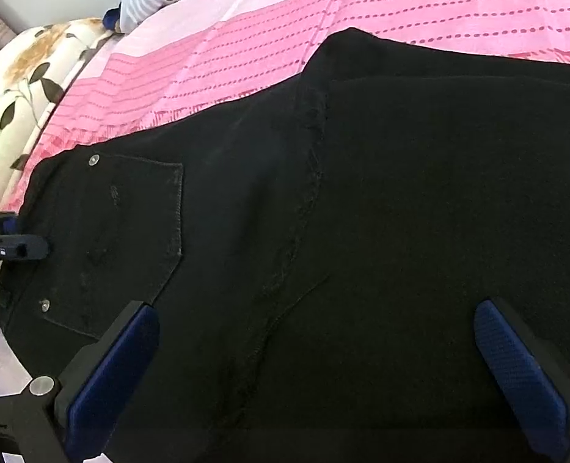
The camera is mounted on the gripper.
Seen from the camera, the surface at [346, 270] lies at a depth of 136 millimetres.
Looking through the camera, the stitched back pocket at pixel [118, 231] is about 213 millimetres away.
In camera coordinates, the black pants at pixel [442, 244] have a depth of 120 millimetres.
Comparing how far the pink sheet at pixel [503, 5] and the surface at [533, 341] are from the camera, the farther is the pink sheet at pixel [503, 5].
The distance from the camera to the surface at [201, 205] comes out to 190 millimetres.
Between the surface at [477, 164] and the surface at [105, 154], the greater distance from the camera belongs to the surface at [105, 154].
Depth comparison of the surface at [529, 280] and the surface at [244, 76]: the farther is the surface at [244, 76].
